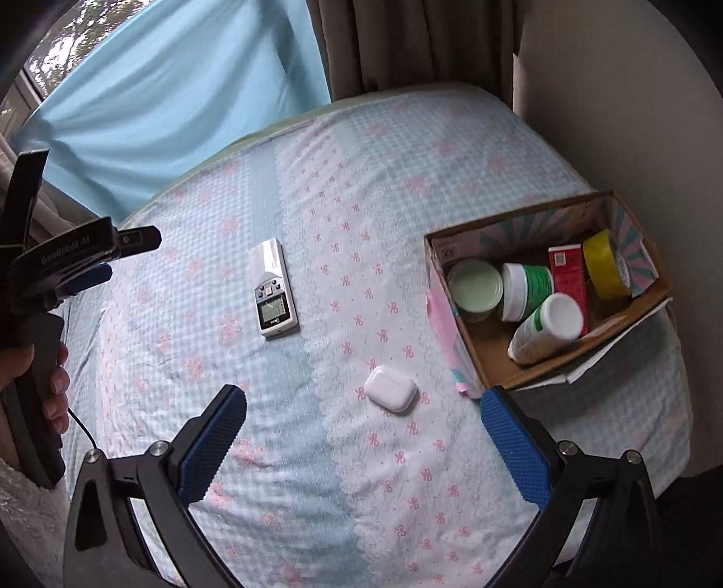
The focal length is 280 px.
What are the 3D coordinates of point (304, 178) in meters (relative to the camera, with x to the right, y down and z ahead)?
(-0.113, -0.253, 0.490)

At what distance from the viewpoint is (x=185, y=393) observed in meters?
0.37

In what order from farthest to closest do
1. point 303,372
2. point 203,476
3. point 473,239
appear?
point 303,372 > point 473,239 > point 203,476

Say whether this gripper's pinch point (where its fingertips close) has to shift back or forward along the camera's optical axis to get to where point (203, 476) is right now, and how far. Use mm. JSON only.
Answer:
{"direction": "back", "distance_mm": 60}

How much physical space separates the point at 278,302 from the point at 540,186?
0.48m

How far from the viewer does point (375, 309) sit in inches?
14.45

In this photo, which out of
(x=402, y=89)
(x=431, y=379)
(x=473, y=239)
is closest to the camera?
(x=473, y=239)

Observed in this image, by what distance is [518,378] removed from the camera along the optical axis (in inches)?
8.31

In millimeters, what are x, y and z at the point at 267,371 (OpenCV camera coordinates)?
(-131, 86, 364)

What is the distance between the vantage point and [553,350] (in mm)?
220

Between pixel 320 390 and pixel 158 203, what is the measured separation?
2.309 feet

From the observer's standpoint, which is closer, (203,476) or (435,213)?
(203,476)

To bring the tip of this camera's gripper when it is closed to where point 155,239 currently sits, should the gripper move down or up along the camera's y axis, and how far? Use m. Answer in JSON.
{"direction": "up", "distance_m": 0.088}

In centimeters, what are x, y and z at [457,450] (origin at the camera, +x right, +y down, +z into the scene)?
(10.9, 16.2, 27.6)

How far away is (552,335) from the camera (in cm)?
20.5

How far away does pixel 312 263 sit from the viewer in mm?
414

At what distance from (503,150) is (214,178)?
2.156 ft

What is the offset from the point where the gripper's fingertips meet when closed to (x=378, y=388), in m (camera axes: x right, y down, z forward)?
(0.018, 0.057, 0.188)

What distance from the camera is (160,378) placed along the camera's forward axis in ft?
1.29

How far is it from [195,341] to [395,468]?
1.203ft

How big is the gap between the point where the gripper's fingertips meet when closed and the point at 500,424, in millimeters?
66

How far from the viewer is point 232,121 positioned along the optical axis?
0.73 m

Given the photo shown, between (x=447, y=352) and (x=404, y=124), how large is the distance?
1.619 feet

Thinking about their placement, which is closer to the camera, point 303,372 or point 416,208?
point 303,372

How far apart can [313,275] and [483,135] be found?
1.482 feet

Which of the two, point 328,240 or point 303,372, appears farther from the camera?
point 328,240

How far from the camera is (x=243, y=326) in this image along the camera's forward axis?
399 millimetres
